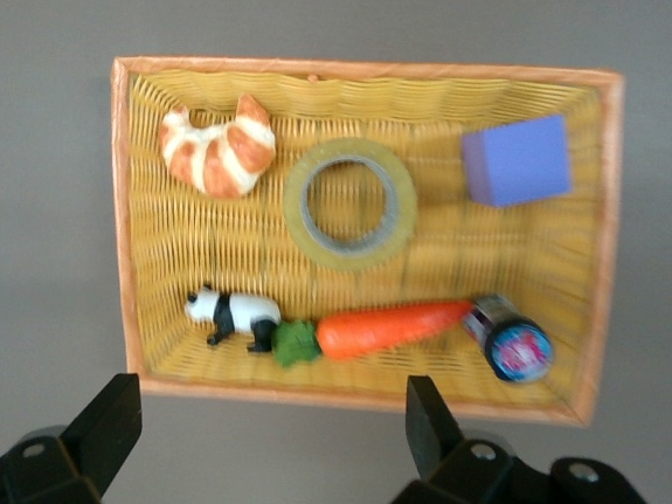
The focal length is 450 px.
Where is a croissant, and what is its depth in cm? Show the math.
Location: (219, 158)
Opposite edges: (165, 160), (274, 139)
Size in the image = sqrt((274 - 165)^2 + (160 - 139)^2) = 111 px
Actual size ≈ 9.6 cm
Depth = focal length * actual size / size in the image = 450 * 9.6 / 111 = 38.9 cm
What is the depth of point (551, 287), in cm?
39.4
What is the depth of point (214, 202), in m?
0.430
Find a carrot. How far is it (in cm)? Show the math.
Location: (346, 333)
Opposite edges: (316, 340), (464, 315)
Size in the image = sqrt((464 - 316)^2 + (340 - 315)^2) = 150 px
Actual size ≈ 13.6 cm
Depth = focal length * actual size / size in the image = 450 * 13.6 / 150 = 40.8 cm
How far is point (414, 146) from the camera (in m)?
0.413
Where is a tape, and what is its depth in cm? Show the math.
Location: (380, 243)
Opposite edges: (286, 224), (411, 183)
Size in the image = sqrt((411 - 286)^2 + (224 - 183)^2) = 132 px
Actual size ≈ 10.9 cm
Depth = focal length * actual size / size in the image = 450 * 10.9 / 132 = 37.2 cm
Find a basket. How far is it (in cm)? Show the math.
Location: (544, 254)
Opposite edges: (117, 228), (614, 248)
Size in the image = sqrt((614 - 117)^2 + (248 - 228)^2) = 497 px
Actual size ≈ 39.8 cm
Depth = focal length * actual size / size in the image = 450 * 39.8 / 497 = 36.0 cm
